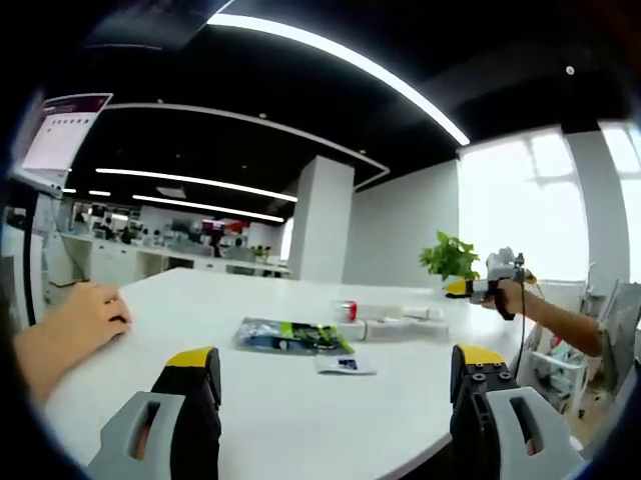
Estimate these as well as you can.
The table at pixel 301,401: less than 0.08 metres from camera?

Nope

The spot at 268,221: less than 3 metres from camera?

Nope

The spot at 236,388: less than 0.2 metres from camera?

Yep

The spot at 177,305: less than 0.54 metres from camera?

Yep

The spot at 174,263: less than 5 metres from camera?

Yep

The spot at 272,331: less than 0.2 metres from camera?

Nope

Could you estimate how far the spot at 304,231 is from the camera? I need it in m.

3.05 metres

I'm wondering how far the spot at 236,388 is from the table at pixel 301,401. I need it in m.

0.06 metres

